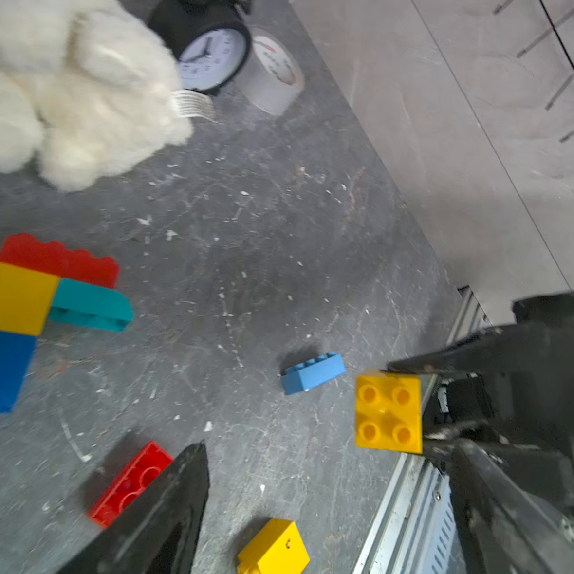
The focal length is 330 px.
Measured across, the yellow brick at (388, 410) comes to 1.2in.
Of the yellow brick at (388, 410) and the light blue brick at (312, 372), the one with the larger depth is the light blue brick.
